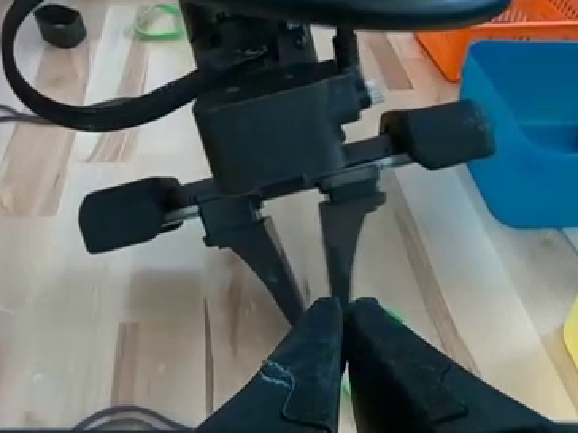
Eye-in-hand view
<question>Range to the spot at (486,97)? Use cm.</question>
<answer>32.1</answer>
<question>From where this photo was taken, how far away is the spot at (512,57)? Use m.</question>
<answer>0.364</answer>
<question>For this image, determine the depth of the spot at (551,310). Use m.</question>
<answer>0.281</answer>
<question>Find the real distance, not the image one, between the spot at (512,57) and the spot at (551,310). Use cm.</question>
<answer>18.5</answer>
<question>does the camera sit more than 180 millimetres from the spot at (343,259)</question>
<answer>yes</answer>
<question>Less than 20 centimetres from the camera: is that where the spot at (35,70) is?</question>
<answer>no</answer>
